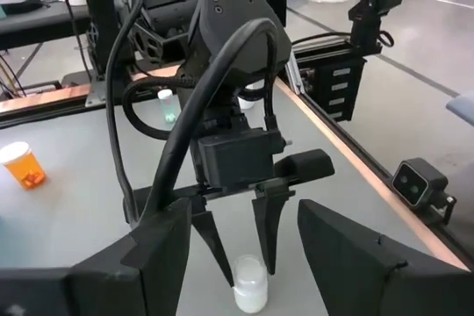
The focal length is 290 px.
measured depth of the amber bottle - 440 mm.
physical length of the amber bottle - 75 mm.
